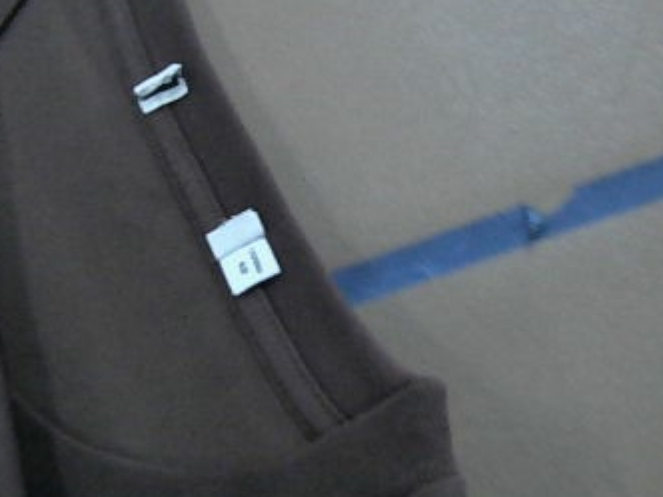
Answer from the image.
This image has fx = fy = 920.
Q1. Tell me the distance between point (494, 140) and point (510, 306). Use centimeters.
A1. 4.2cm

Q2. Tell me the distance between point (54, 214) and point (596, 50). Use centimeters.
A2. 14.3cm

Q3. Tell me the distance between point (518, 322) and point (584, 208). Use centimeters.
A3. 3.1cm

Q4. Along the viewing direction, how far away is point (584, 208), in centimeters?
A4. 21.3cm

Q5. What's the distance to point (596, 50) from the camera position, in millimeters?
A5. 227mm

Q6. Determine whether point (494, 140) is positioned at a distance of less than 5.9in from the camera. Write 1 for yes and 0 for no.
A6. 0

